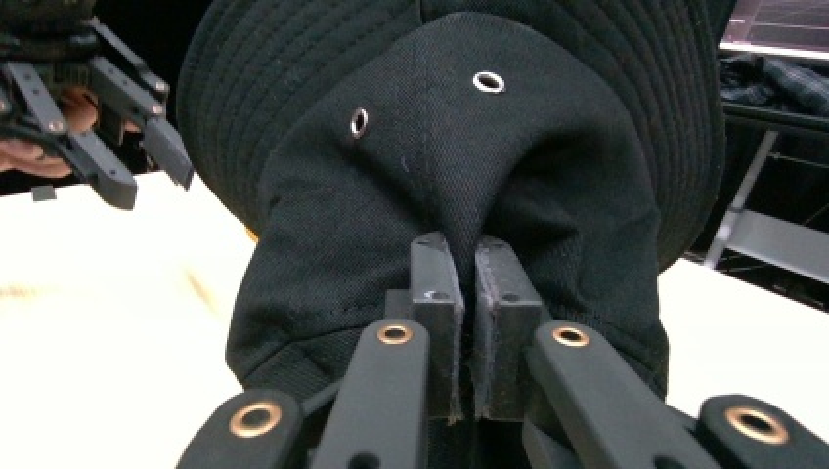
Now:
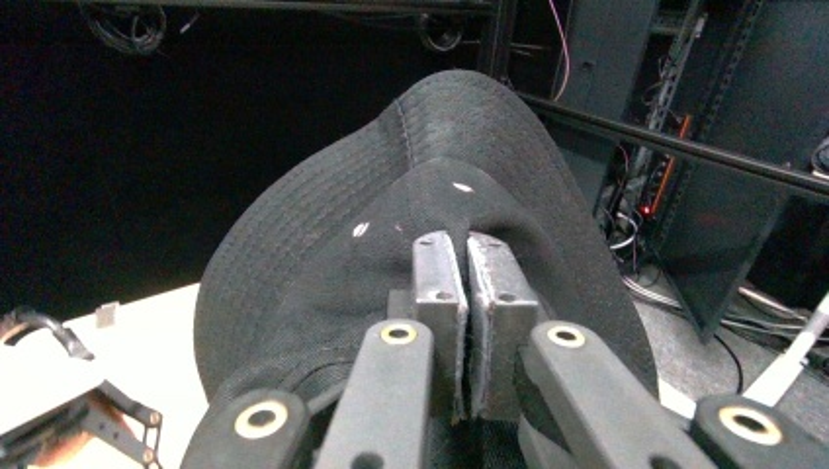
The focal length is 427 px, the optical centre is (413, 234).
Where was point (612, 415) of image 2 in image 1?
on the gripper
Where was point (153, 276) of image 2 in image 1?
hidden
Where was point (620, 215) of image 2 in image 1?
hidden
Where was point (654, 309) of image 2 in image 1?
hidden
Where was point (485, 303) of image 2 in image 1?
moved
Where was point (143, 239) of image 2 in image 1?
hidden
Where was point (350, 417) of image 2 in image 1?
on the gripper
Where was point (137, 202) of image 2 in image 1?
hidden
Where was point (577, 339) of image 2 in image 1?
on the gripper
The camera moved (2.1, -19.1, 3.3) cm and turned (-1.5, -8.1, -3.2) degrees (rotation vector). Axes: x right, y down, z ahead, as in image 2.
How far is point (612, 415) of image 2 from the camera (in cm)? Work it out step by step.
In image 1: it moves with the camera, so can't triangulate
Depth ≈ 5.6 cm
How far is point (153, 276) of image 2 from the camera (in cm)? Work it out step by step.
In image 1: hidden, so can't triangulate
Depth ≈ 118.4 cm
